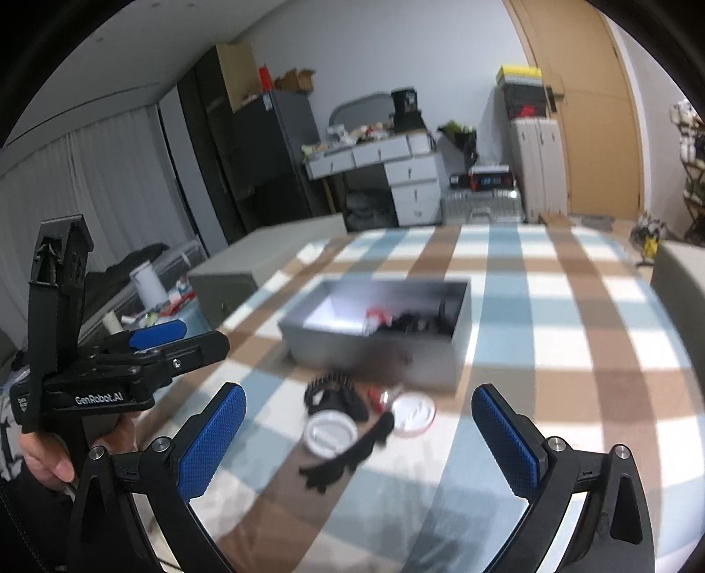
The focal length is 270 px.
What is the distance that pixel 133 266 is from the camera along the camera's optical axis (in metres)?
1.655

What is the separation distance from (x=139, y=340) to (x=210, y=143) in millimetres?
2821

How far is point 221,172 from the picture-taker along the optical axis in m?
2.219

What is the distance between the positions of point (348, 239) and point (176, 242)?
10.092 ft

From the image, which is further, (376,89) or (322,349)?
(376,89)

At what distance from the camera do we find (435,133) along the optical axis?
1656mm

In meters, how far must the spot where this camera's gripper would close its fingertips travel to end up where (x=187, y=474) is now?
0.091

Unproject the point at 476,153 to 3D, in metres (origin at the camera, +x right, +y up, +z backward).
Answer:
(0.819, 1.073, -1.566)

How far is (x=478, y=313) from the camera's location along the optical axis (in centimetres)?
30.5

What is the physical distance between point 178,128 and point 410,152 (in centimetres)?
261.8

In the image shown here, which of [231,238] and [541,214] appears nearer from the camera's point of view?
[541,214]

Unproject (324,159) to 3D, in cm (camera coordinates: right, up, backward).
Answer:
(-26.2, 105.8, -174.9)

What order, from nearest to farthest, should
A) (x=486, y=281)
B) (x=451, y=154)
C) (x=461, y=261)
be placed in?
1. (x=486, y=281)
2. (x=461, y=261)
3. (x=451, y=154)

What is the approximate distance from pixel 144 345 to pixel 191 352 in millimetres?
113

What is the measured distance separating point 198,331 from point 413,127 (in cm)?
166.4

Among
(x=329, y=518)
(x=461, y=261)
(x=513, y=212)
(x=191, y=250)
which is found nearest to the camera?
(x=329, y=518)

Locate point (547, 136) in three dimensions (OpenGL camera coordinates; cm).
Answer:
(104.5, 94.7, -102.4)

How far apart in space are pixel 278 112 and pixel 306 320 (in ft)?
6.725

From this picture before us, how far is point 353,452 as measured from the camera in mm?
184

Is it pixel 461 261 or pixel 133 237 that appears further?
pixel 133 237

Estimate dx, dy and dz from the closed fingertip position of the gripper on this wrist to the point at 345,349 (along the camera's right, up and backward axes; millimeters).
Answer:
(-15, -3, -117)

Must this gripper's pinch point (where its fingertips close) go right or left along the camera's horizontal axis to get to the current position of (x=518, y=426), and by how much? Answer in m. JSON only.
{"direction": "right", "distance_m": 0.051}

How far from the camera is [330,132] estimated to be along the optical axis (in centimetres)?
170.2

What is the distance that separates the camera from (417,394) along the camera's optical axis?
230 mm

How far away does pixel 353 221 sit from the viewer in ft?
6.752

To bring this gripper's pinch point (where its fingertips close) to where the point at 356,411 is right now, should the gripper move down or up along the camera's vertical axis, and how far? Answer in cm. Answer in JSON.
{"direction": "down", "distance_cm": 5.1}

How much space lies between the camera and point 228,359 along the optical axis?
35.5 centimetres
